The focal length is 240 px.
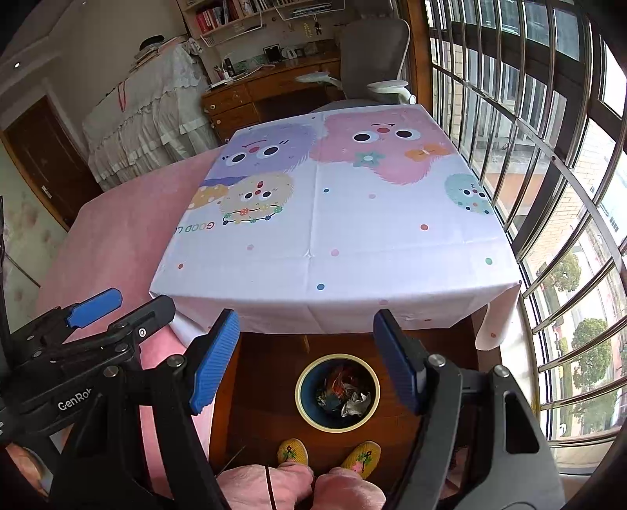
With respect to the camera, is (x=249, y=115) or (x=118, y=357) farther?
(x=249, y=115)

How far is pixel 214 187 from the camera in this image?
24.60 inches

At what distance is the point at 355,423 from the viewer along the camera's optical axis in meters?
0.572

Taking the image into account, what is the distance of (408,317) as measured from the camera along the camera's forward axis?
0.376 metres

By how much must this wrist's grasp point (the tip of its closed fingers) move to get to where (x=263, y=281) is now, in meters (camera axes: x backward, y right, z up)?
(-0.273, -0.074, -0.022)

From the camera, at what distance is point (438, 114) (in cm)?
108.8

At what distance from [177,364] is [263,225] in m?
0.411

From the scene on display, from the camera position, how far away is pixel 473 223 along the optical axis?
0.362m

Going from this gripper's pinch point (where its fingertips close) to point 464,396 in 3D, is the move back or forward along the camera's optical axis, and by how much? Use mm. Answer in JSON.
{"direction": "back", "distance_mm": 62}

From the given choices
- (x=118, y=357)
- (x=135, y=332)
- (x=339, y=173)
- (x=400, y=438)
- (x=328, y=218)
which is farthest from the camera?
(x=400, y=438)

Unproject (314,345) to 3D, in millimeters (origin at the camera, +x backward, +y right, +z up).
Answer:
(-981, 32, -427)

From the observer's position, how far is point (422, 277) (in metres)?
0.335

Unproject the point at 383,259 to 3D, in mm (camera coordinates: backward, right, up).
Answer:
(-371, 122, -20)

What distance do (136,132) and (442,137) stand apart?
224.4cm

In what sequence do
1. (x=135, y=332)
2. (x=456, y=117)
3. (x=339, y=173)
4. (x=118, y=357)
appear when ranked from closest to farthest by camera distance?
(x=118, y=357)
(x=135, y=332)
(x=339, y=173)
(x=456, y=117)

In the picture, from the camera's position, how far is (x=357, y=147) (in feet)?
1.897

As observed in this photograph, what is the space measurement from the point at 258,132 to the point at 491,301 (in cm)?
84.7

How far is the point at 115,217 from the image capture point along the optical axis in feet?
3.461

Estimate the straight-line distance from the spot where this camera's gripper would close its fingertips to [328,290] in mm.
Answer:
237

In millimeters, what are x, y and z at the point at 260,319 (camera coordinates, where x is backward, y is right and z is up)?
(-431, -86, -135)

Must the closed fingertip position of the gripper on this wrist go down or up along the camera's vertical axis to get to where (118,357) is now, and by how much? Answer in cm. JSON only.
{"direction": "down", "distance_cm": 2.4}

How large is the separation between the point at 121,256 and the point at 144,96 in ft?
5.053

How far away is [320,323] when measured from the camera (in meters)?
0.418

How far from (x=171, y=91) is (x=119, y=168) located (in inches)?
41.49

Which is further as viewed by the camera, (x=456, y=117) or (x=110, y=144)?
(x=110, y=144)

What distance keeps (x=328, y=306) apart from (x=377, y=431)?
2.434 ft

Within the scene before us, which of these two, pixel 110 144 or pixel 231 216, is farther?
pixel 110 144
